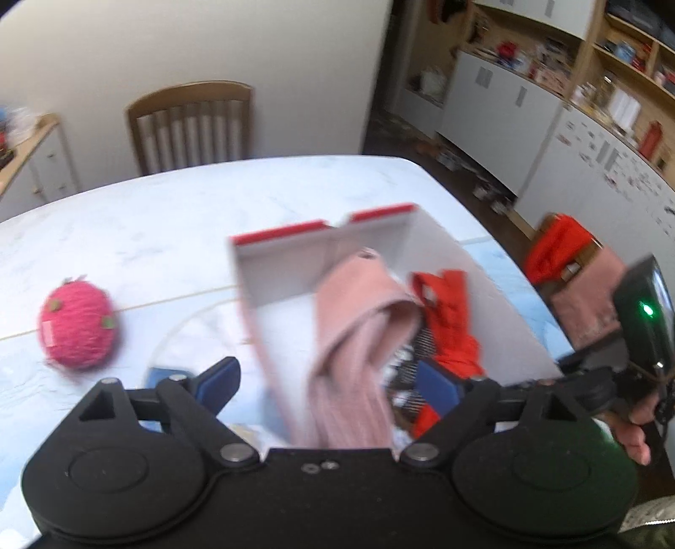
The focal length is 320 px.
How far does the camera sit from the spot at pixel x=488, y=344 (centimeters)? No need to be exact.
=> 28 centimeters.
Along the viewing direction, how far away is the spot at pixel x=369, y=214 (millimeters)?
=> 299 millimeters.
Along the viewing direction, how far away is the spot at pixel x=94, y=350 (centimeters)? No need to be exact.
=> 23 centimeters.
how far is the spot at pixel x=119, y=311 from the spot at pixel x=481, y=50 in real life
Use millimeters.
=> 2736 millimeters.
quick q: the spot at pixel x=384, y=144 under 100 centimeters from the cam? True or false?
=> False.
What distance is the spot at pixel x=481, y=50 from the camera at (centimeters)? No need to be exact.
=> 173 centimeters.
